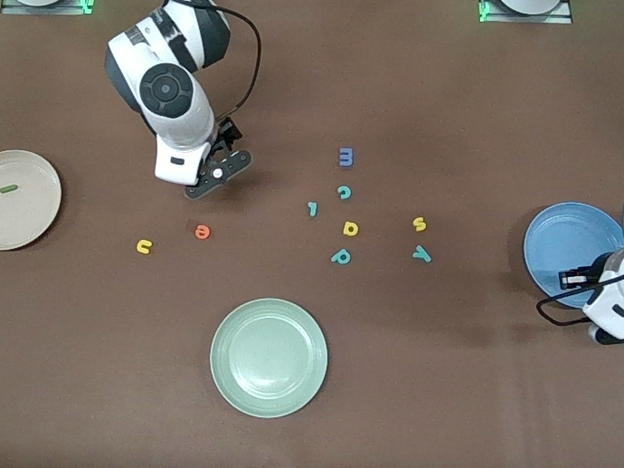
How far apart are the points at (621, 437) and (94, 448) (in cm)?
88.1
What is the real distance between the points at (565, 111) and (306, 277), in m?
0.63
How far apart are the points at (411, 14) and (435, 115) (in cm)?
24.1
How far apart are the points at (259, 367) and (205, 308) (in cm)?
14.2
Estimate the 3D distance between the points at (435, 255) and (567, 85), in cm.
46.5
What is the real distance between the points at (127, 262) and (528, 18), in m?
0.97
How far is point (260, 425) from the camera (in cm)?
99.4
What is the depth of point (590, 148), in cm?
116.3
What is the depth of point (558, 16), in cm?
126.0
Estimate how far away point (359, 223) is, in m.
1.11
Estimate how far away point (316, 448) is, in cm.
98.3
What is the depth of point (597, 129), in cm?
117.1
